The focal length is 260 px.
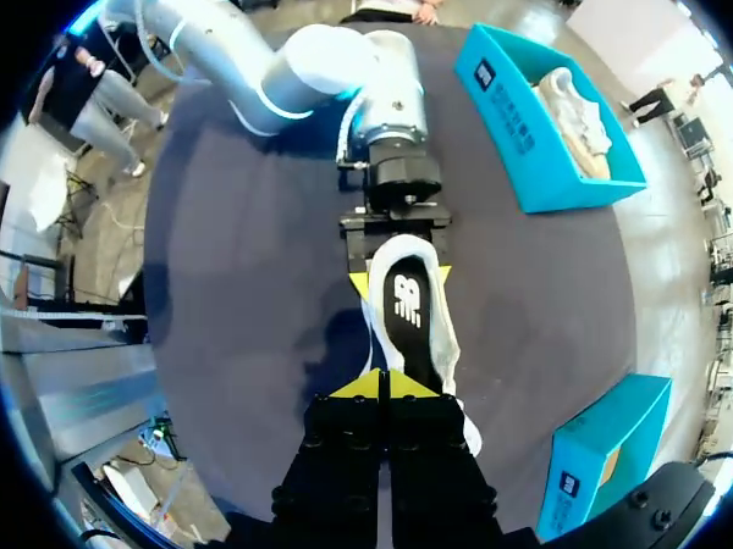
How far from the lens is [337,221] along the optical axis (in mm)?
343

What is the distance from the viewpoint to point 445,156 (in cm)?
36.6

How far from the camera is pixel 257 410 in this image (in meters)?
0.30

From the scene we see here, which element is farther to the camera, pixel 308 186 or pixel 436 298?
pixel 308 186

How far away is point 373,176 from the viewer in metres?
0.24

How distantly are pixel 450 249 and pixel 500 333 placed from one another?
145mm

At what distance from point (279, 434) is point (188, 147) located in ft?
1.67

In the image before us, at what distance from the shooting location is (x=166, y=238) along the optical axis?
328 mm

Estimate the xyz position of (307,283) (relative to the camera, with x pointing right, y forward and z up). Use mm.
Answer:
(-77, 330, -12)

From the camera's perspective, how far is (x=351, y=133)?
288mm

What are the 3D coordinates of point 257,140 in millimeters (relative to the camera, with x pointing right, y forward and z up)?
(-184, 356, 219)

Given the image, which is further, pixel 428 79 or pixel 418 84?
pixel 428 79

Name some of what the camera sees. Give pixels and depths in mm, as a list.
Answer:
- black insole [408, 305]: 294 mm

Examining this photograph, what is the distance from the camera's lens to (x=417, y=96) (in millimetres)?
264

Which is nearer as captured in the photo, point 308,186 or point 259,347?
point 259,347

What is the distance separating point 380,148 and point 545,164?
0.24 m

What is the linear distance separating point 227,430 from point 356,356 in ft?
0.78

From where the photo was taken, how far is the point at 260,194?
13.52 inches
